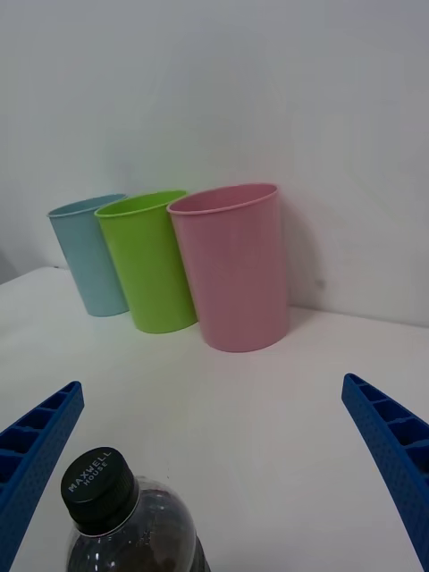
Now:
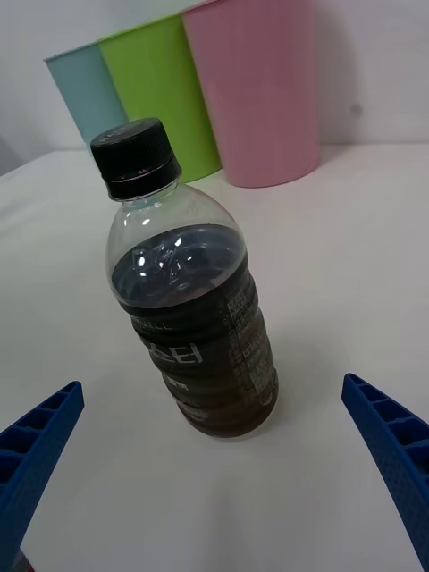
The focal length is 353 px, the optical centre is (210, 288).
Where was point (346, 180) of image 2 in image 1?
[310, 356]
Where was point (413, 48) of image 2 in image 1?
[363, 249]
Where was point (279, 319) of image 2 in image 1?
[239, 536]
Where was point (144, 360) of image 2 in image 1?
out of view
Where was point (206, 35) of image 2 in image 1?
[189, 234]
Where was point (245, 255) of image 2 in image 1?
[197, 552]
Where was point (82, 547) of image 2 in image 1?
out of view
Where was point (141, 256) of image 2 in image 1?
out of view
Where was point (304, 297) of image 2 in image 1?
[264, 508]
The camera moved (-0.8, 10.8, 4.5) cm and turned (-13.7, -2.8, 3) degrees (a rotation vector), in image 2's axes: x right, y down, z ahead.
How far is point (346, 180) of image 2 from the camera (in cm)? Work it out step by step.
In image 1: (310, 356)
Lens distortion: small
With the camera's turn undone = (310, 356) rotated by (13.7, 2.8, -3) degrees = (329, 265)
Shift in y = 265 − 180 = 85 px
Pixels from centre = 265 − 288 = -23 px
Depth = (focal length × move down − pixels from centre × move ahead) / shift = (353 × 10.8 − (-23) × 4.5) / 85 = (3812.4 − (-103.5)) / 85 = 3915.9 / 85 = 46.1 cm
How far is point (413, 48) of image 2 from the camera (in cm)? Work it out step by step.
In image 1: (363, 249)
Lens distortion: too large to triangulate
Estimated depth ≈ 43.2 cm
